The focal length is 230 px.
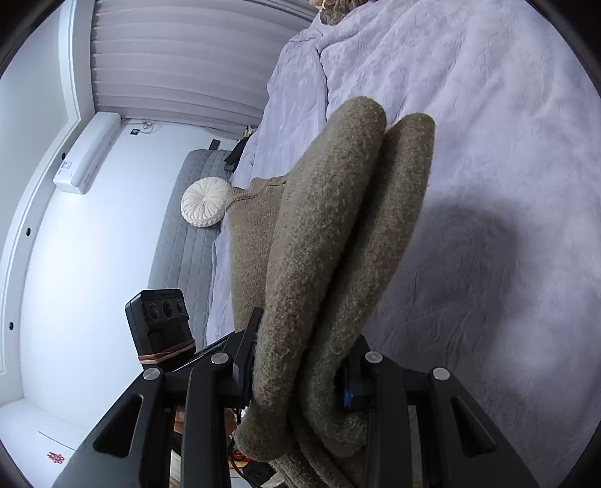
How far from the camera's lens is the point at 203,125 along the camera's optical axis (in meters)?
1.944

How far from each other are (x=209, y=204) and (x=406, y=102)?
53.34 inches

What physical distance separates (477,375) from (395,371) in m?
0.101

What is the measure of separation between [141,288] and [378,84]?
1755 millimetres

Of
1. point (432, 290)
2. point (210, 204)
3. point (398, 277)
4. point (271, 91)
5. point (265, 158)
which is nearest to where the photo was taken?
point (432, 290)

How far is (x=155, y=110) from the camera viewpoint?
5.361 feet

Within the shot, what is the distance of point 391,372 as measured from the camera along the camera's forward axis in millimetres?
70

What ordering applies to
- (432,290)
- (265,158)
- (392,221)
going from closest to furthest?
(392,221) → (432,290) → (265,158)

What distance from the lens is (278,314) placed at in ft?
0.233

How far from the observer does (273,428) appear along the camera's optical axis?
0.071 meters

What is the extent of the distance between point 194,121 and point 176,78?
581mm

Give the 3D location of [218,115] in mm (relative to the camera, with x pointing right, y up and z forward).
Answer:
(-730, 1342, 1815)

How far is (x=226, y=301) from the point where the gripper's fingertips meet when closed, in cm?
83.5

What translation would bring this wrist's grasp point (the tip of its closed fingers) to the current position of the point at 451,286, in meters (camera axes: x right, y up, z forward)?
(0.119, 0.013, 0.018)

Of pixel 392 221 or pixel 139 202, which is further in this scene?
pixel 139 202

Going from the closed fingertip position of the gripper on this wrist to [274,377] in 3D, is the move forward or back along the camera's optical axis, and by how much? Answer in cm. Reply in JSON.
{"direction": "back", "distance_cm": 6.0}

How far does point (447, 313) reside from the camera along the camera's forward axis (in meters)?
0.145

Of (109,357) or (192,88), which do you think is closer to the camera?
(109,357)

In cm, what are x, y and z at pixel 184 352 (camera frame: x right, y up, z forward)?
(-12.0, -10.5, 21.7)

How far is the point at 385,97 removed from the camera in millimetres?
242

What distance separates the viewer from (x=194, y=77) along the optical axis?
1.337 meters

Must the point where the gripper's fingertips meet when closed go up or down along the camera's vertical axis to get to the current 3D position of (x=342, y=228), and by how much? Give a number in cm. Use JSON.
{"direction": "up", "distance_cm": 4.5}

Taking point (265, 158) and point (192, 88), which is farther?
point (192, 88)

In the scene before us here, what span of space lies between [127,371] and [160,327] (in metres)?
1.632

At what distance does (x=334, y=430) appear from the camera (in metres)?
0.070

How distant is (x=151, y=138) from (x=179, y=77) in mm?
682

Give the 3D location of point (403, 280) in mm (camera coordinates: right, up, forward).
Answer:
(100, -22, 196)
